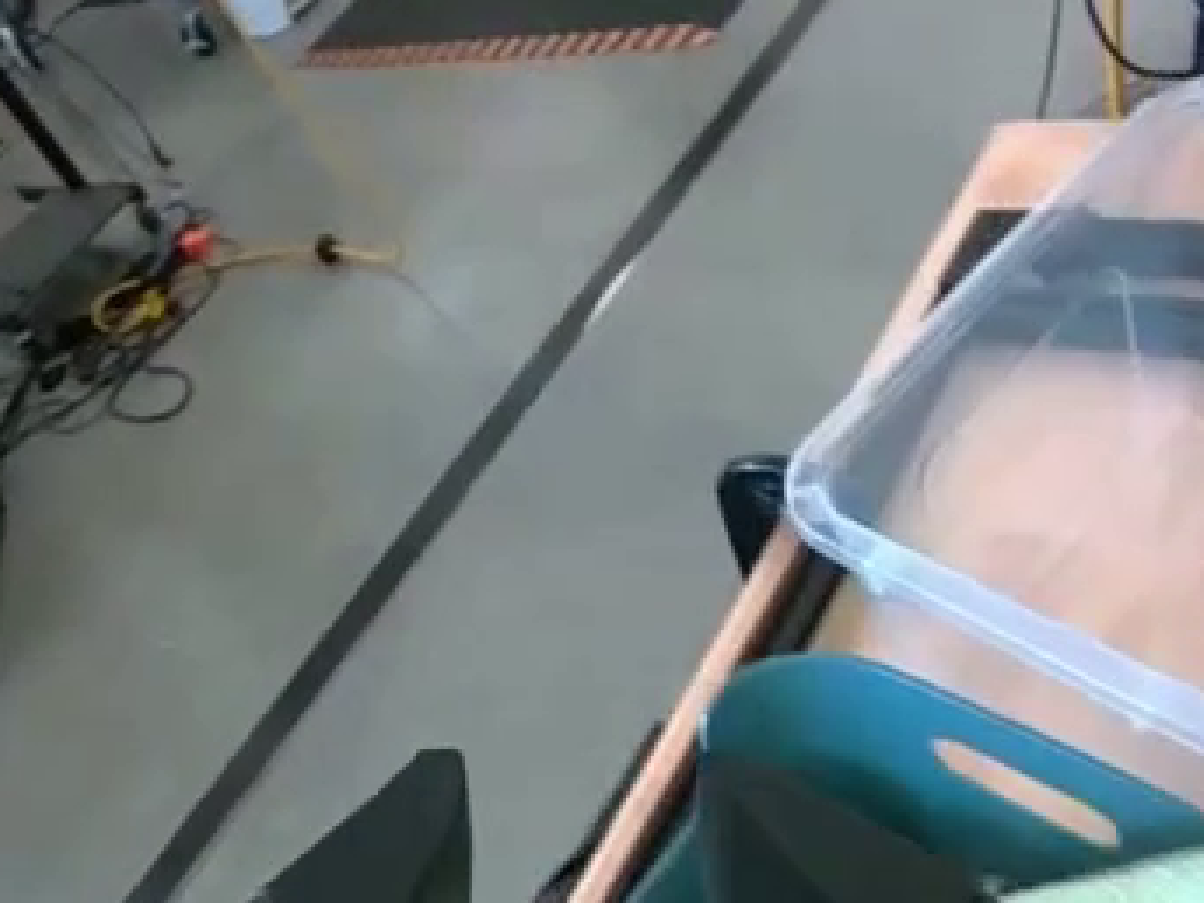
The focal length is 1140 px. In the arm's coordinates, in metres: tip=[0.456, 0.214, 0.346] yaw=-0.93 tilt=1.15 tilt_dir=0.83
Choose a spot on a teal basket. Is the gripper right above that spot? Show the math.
Teal basket: pixel (890, 736)
Going straight down, the gripper lands: below the image
Error right in the image ≈ 0.034 m
Error up in the image ≈ 0.168 m
Image right, in the arm's axes = (cos(yaw), sin(yaw)) = (cos(-0.93), sin(-0.93)) = (0.598, -0.802)
Image up, in the arm's axes = (-sin(yaw), cos(yaw)) = (0.802, 0.598)
Move = error right × image right + error up × image up = 0.034 × (0.598, -0.802) + 0.168 × (0.802, 0.598) = (0.155, 0.073) m
Goal = tip + move = (0.456, 0.214) + (0.155, 0.073) = (0.611, 0.287) m
Length of the move = √(0.155² + 0.073²) = 0.171 m
Lined up (within 0.02 m)? 0.171 ≥ 0.02, so no
